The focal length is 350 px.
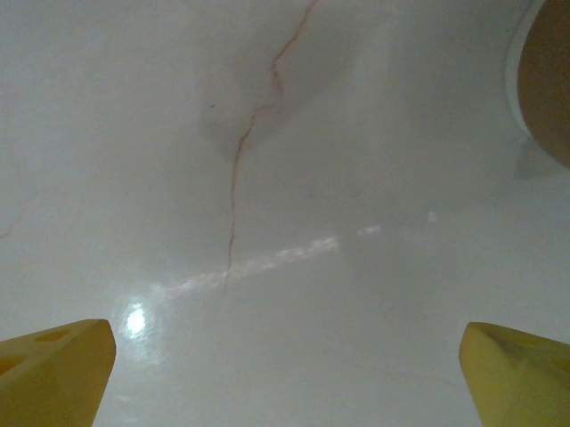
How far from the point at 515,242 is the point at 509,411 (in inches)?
2.64

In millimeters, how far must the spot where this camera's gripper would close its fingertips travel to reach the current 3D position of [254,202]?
48

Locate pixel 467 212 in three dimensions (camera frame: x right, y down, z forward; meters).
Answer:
(0.063, 0.000, 0.120)

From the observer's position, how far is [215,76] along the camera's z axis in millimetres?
106

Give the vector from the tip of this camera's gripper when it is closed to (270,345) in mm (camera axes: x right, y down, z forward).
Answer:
(-7, 23, 55)

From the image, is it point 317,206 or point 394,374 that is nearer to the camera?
point 317,206

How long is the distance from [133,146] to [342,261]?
0.275 feet

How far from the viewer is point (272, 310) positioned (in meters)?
0.141

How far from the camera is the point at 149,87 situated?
0.108m

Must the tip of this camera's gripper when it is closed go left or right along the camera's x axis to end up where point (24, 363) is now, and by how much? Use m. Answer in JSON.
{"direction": "left", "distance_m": 0.052}

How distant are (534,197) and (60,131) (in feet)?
0.526

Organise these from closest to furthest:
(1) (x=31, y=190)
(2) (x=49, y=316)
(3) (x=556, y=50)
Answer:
(3) (x=556, y=50)
(1) (x=31, y=190)
(2) (x=49, y=316)

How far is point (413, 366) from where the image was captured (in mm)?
150

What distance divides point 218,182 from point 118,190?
0.036 metres

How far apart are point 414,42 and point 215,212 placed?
83 millimetres

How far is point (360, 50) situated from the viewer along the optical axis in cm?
10.1

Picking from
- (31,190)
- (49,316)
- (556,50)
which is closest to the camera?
(556,50)

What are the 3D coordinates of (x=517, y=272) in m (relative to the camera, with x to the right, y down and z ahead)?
(0.087, 0.022, 0.128)

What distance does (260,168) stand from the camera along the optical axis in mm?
117

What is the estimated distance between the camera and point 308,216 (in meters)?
0.123

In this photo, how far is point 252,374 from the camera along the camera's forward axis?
0.157 meters

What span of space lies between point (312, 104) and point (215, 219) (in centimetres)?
5.2

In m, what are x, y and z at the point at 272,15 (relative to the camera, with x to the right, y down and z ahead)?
(-0.003, -0.056, 0.098)

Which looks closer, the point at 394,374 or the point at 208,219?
the point at 208,219

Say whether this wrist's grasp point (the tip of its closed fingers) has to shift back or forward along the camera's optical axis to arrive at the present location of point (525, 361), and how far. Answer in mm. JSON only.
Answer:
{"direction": "back", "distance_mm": 23}

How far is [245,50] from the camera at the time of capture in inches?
4.03

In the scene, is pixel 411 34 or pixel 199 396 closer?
pixel 411 34
